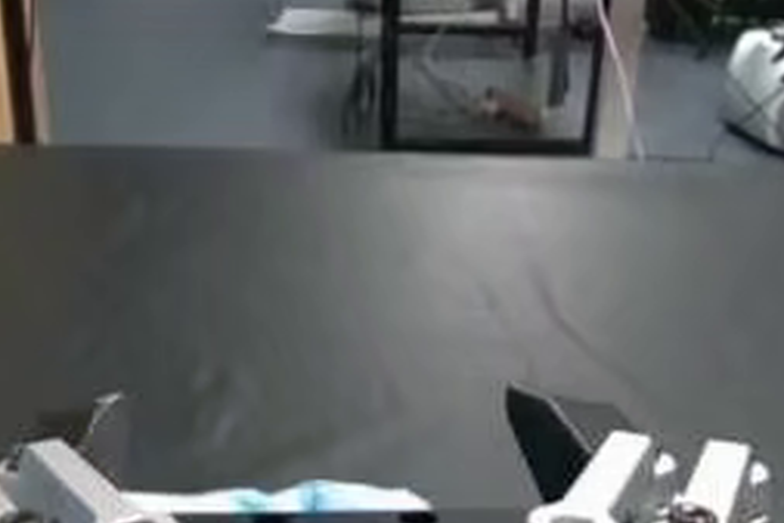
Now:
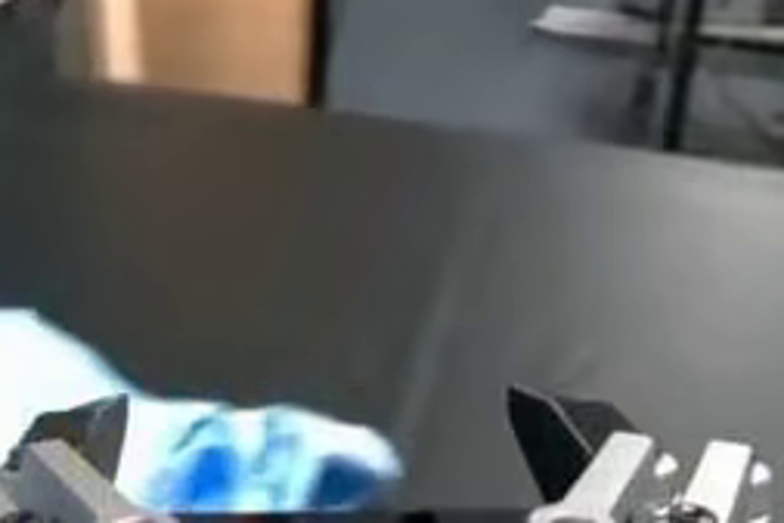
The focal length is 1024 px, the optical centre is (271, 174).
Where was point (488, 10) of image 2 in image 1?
[222, 18]
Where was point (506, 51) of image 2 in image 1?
[240, 56]
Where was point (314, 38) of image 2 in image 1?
[12, 66]
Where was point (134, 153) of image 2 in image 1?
out of view
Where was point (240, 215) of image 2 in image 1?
out of view
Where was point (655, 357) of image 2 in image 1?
[156, 329]
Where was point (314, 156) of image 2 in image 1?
out of view
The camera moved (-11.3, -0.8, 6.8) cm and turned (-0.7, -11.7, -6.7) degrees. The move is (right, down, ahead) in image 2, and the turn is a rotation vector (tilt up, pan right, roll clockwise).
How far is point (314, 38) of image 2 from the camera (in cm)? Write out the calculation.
Match in image 1: (12, 66)
Lens distortion: small
With the camera's turn undone = (12, 66) rotated by (0.7, 11.7, 6.7) degrees = (240, 40)
Parallax in x = 240 - 314 = -74 px
Pixels from centre = 240 - 271 = -31 px
Depth = (focal length · move right - pixels from centre · move ahead) / parallax = (1024 · (-11.3) - (-31) · 6.8) / (-74) = (-11571.2 - (-210.8)) / (-74) = -11360.4 / (-74) = 153.5 cm
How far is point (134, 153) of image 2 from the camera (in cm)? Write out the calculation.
Match in image 1: out of view, so can't triangulate
Estimated depth ≈ 56.3 cm
